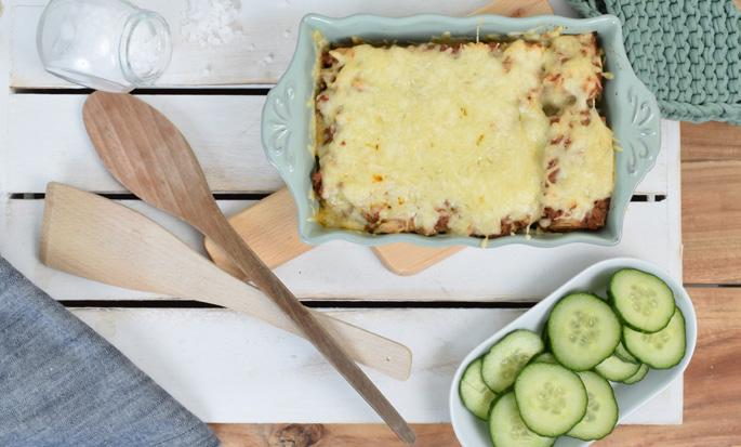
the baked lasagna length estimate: 192 mm
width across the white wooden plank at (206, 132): 68 mm
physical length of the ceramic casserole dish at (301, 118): 255 mm
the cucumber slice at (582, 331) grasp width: 51 mm
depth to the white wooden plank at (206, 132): 909 mm
